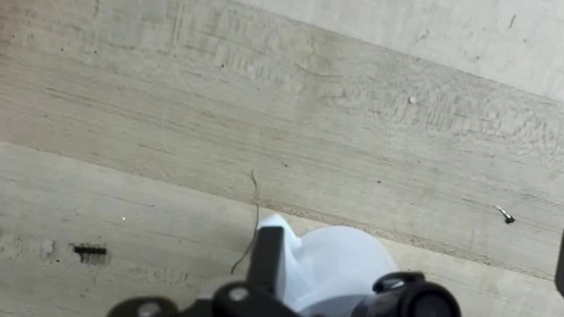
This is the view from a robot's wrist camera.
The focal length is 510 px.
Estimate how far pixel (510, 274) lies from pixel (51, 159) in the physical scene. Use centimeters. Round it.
24
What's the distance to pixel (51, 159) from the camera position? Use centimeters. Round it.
26
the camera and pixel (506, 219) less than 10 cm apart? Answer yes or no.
No.
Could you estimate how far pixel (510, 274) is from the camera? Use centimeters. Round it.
26
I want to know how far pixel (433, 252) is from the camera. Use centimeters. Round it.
26
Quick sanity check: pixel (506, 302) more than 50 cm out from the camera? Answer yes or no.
No.
